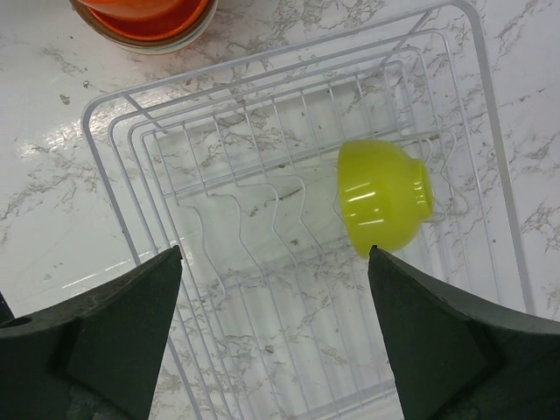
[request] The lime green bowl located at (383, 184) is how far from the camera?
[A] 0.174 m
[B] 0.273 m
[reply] B
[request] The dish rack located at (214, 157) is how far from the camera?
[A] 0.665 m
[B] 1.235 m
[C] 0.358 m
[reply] C
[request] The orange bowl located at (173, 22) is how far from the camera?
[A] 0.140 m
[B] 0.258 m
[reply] B
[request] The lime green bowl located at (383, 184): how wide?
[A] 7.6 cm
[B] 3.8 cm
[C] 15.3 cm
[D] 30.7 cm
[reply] A
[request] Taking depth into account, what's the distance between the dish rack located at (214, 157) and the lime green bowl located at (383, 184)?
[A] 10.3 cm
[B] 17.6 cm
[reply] B
